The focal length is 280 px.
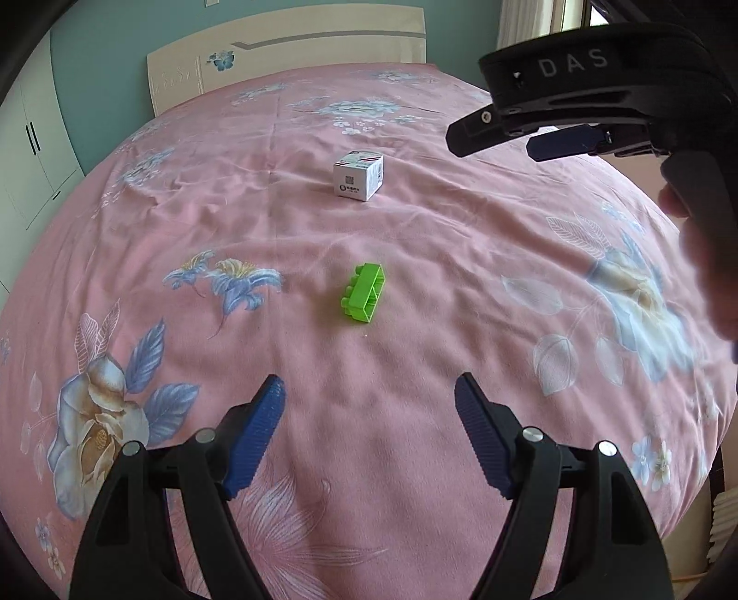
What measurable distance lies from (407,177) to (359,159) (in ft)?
0.259

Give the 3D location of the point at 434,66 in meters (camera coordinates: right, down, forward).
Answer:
(0.402, -1.560, 1.313)

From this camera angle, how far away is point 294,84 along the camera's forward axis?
2.998ft

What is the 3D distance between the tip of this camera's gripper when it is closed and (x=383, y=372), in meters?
0.069

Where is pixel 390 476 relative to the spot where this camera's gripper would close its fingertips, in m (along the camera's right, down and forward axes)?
(0.011, 0.070, 0.021)

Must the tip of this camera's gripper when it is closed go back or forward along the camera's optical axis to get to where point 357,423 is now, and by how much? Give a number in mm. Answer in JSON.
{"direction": "forward", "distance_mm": 44}

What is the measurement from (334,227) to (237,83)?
66.65 inches

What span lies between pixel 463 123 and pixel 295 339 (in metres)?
0.184

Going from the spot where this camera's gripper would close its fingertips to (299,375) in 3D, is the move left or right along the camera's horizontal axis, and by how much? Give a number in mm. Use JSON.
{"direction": "left", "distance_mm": 52}

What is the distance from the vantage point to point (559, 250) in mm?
271

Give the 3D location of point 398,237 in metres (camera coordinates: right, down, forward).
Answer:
(0.027, -0.070, 0.282)

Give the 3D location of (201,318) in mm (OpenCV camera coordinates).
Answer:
(-152, 11, 219)

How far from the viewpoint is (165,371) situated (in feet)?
0.612

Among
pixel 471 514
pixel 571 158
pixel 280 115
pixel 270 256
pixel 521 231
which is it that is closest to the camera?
pixel 471 514

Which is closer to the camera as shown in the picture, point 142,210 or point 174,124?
point 142,210

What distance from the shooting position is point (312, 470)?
0.503 feet

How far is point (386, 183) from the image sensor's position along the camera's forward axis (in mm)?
348

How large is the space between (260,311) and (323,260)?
76 millimetres

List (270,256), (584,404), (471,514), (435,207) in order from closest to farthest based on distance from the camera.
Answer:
(471,514)
(584,404)
(270,256)
(435,207)

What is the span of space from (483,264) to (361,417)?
0.601 ft

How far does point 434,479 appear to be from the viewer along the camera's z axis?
0.150 meters

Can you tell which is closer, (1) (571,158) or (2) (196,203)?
(2) (196,203)

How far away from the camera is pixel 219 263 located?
25.6 centimetres

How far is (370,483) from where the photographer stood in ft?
0.488

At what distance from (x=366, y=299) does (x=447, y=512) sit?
0.161m

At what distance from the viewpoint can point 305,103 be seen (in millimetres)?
670
